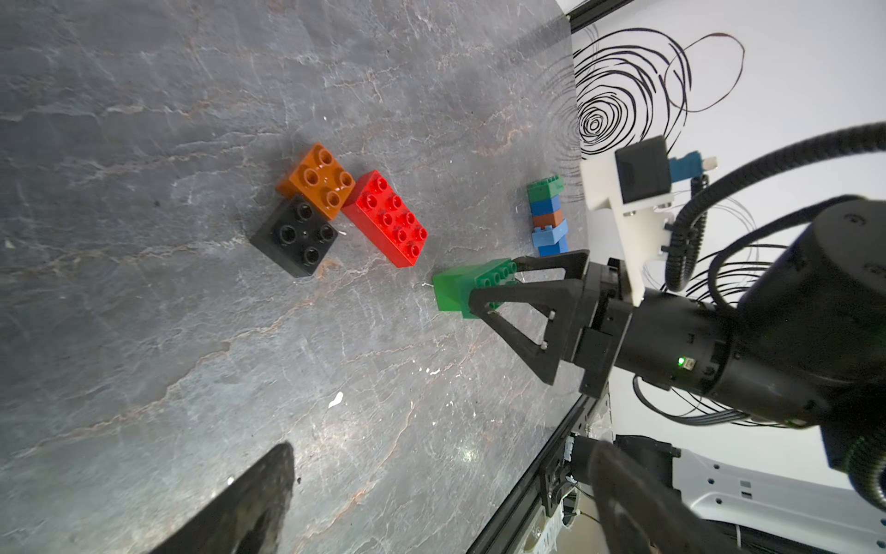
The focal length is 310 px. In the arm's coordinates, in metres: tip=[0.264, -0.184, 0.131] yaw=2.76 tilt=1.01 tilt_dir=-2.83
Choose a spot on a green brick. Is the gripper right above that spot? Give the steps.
Green brick: at (546, 189)
Where the gripper would land: (269, 391)
Gap right in the image ≈ 0.344 m
Gap up in the image ≈ 0.204 m
Image right, in the arm's axes = (cos(yaw), sin(yaw)) = (cos(2.76), sin(2.76)) = (-0.928, 0.372)
Image up, in the arm's axes = (-sin(yaw), cos(yaw)) = (-0.372, -0.928)
Move = gap right × image right + gap up × image up = 0.344 × (-0.928, 0.372) + 0.204 × (-0.372, -0.928) = (-0.395, -0.061) m
Goal = tip + move = (0.264, -0.184) + (-0.395, -0.061) = (-0.131, -0.245) m
Distance to move = √((-0.395)² + (-0.061)²) = 0.400 m
Lined up (within 0.02 m)? 0.400 ≥ 0.02, so no
